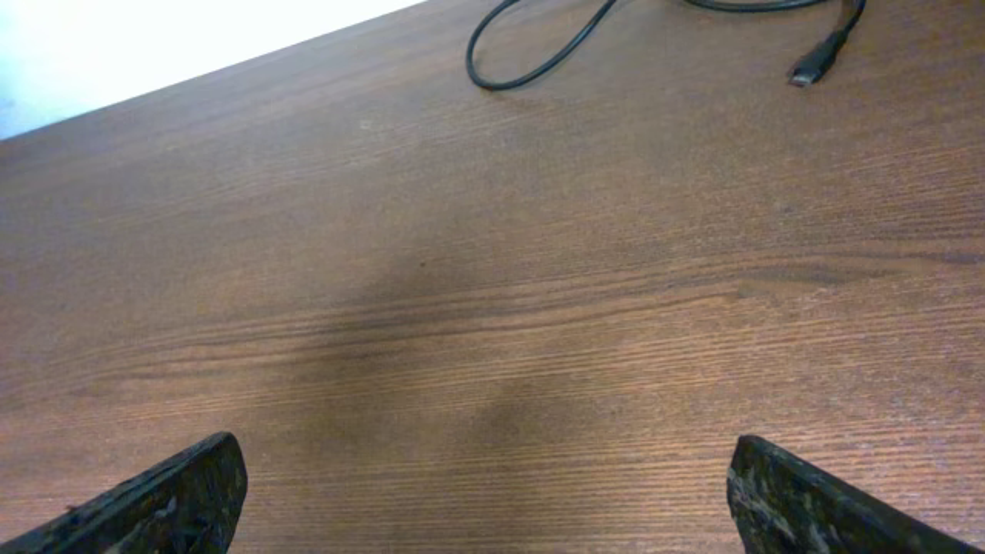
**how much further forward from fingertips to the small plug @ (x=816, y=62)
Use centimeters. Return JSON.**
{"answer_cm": 26.3}

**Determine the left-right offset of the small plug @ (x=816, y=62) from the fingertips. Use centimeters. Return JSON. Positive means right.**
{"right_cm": 20.1}

